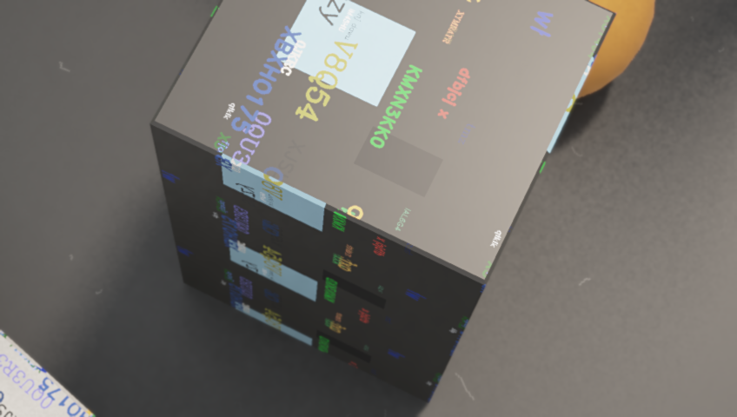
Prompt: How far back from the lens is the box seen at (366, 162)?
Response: 0.332 meters

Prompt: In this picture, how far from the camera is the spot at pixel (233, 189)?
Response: 0.348 meters

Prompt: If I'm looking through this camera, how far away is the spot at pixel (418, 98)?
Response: 0.337 meters

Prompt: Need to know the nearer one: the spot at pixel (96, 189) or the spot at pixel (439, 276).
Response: the spot at pixel (439, 276)

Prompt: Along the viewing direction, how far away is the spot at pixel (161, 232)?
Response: 0.459 meters

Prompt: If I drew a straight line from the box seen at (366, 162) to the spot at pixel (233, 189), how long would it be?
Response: 0.033 meters

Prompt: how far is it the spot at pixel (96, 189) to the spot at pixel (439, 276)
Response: 0.158 meters

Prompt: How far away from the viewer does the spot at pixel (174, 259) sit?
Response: 0.457 meters

